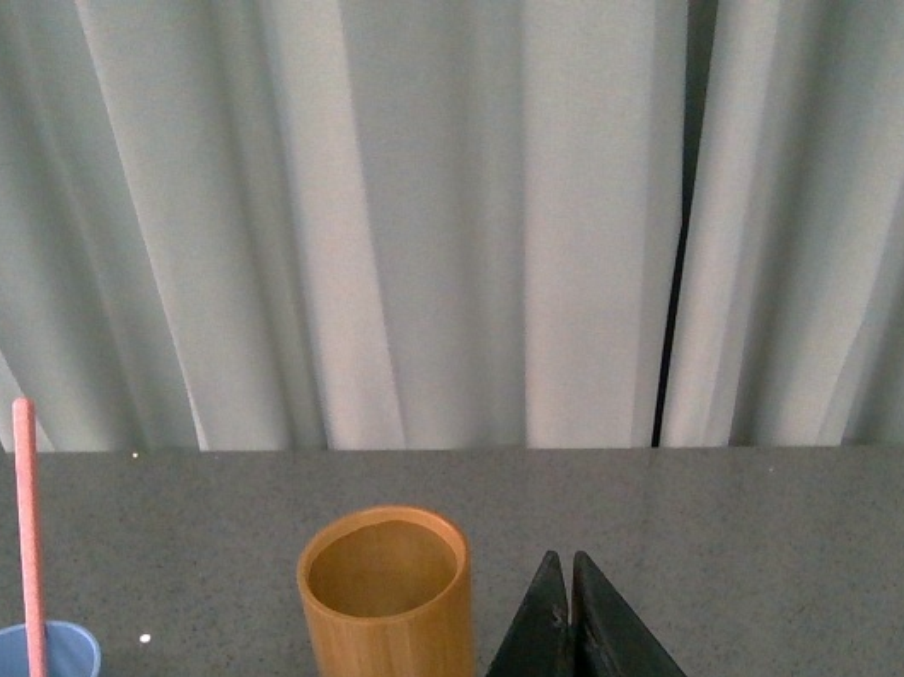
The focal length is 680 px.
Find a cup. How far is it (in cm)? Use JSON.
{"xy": [382, 575], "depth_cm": 36.4}
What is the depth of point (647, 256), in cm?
54.7
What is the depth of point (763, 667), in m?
0.422
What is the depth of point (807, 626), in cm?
44.9
